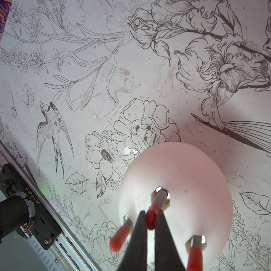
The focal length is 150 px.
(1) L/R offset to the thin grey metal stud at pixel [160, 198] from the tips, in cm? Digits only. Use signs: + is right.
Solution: +0.7
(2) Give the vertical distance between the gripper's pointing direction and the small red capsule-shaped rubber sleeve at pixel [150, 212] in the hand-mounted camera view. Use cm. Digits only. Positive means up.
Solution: +0.5
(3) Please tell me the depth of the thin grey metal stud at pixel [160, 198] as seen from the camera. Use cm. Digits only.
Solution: 11.2
